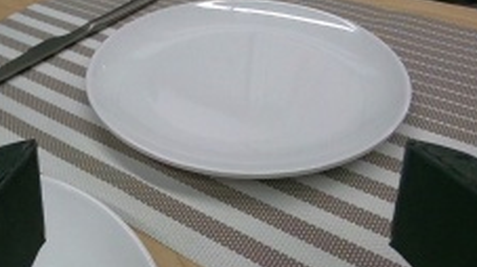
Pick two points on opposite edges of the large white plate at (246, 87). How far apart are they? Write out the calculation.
True size ≈ 19.3 cm
Edge pixels: (87, 89), (410, 89)
Size in pixels = 410 − 87 = 323 px
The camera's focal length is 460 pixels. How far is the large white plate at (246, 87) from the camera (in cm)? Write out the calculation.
Depth = focal length × true size / size in pixels = 460 × 19.3 / 323 = 27.5 cm
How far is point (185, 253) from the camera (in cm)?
20.8
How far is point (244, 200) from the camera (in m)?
0.23
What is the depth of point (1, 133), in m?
0.28
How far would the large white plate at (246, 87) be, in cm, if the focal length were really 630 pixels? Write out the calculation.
Depth = focal length × true size / size in pixels = 630 × 19.3 / 323 = 37.6 cm
